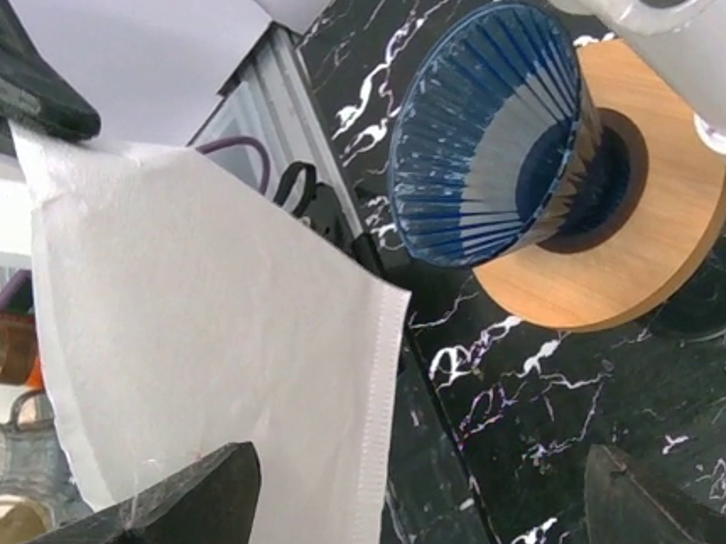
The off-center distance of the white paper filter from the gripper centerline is 4.4 centimetres to the left.
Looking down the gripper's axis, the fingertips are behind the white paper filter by 1.2 centimetres.
